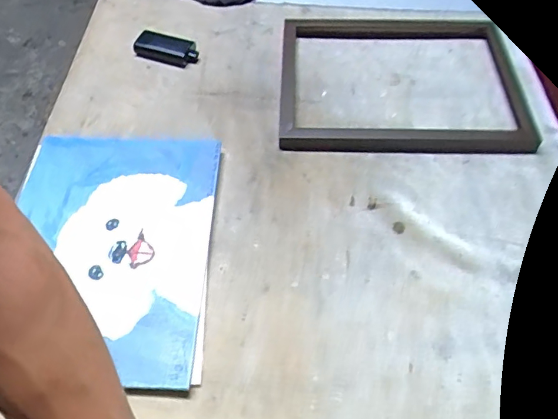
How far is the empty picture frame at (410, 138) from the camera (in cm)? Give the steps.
Opposite edges: (279, 92), (524, 92)
True size ≈ 35.5 cm
Size in pixels = 524 - 279 = 245 px
Focal length ≈ 460 px
Depth = focal length * true size / size in pixels = 460 * 35.5 / 245 = 66.7 cm
